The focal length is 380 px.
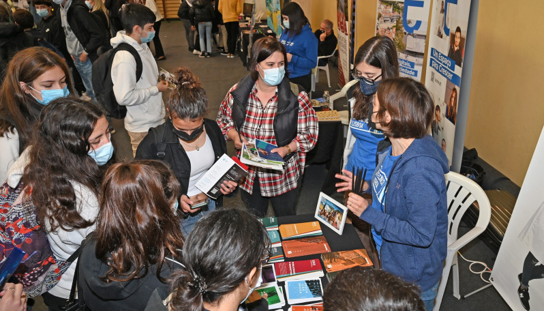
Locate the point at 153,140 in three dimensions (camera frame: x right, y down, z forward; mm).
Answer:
(-725, -94, 2359)

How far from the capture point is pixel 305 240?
225 centimetres

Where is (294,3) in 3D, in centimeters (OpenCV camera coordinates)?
(30, -204, 516)

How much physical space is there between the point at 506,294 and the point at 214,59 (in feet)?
28.4

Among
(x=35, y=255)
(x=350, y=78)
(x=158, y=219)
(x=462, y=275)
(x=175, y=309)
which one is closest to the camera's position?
(x=175, y=309)

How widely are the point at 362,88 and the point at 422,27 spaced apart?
1.45 meters

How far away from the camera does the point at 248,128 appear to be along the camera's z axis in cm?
277

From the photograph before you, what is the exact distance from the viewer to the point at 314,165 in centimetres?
500

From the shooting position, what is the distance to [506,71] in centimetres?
399

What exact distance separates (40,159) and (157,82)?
1.84 meters

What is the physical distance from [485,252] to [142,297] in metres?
3.07

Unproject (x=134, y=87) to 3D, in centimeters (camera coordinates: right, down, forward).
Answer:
(-116, -57, 324)

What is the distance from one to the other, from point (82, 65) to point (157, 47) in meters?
3.89

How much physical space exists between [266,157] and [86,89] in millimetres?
4864

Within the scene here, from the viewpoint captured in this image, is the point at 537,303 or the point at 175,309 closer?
the point at 175,309

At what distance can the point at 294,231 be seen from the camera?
2314mm

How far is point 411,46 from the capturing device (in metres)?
3.87

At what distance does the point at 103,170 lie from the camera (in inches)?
79.9

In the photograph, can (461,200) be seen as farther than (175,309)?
Yes

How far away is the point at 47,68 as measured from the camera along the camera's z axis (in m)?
2.52

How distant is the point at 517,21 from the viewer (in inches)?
148

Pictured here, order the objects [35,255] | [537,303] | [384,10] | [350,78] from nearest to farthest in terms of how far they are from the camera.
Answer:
[35,255] < [537,303] < [384,10] < [350,78]

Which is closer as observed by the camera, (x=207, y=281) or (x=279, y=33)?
(x=207, y=281)
